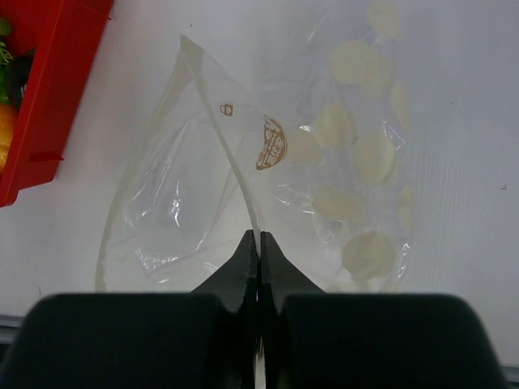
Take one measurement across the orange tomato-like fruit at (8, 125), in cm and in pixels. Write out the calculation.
Physical size ~ 4.7 cm
Endpoints: (8, 104), (8, 146)
Apparent size = 146 - 104 = 42 px
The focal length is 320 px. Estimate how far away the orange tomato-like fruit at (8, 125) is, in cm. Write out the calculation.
Distance from the camera = focal length * physical size / apparent size = 320 * 4.7 / 42 = 35.8 cm
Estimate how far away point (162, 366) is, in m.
0.029
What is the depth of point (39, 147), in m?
0.350
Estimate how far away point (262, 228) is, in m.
0.357
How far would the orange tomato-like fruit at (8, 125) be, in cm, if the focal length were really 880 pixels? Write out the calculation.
Distance from the camera = focal length * physical size / apparent size = 880 * 4.7 / 42 = 98.5 cm
